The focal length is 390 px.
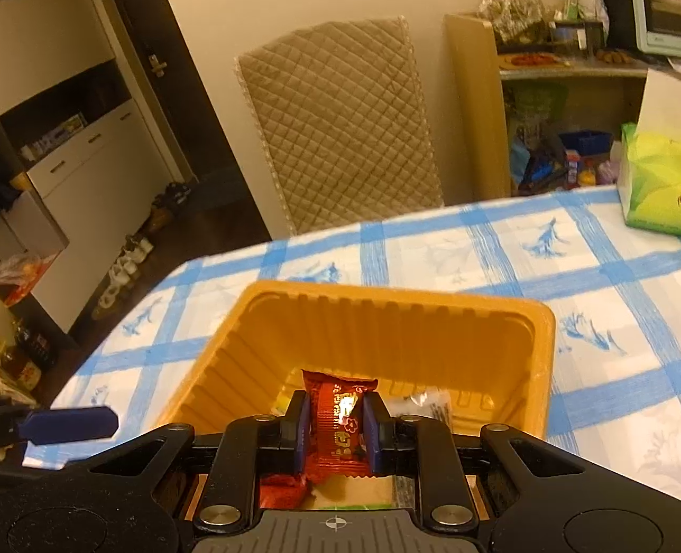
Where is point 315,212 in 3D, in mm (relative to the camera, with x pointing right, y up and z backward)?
(-66, 176, -1069)

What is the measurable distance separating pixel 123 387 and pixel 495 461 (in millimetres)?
377

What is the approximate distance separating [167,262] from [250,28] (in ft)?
5.04

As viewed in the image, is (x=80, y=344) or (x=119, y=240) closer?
(x=80, y=344)

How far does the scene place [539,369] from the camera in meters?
0.18

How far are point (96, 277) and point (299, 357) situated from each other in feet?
7.14

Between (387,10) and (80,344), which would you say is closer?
(387,10)

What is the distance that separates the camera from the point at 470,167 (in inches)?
45.30

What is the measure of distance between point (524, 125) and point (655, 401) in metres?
1.02

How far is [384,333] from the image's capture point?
25.8cm

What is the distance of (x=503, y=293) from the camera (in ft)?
1.01

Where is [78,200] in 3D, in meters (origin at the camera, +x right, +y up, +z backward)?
(-1.496, 0.466, -1.884)

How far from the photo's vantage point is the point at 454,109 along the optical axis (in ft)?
3.51

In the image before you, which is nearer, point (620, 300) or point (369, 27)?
point (620, 300)

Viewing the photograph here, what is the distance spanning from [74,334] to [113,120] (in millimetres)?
1437

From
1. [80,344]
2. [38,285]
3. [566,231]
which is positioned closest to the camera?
[566,231]

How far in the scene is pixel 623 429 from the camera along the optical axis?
7.51 inches

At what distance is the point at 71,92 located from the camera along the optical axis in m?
1.95

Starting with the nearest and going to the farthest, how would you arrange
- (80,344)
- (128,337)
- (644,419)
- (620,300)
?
(644,419)
(620,300)
(128,337)
(80,344)

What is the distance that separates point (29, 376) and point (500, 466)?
87.83 inches

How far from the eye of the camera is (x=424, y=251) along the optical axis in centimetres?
37.6

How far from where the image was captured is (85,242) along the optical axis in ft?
6.32

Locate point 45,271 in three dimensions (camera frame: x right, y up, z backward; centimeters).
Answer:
(-151.5, 5.6, -162.7)
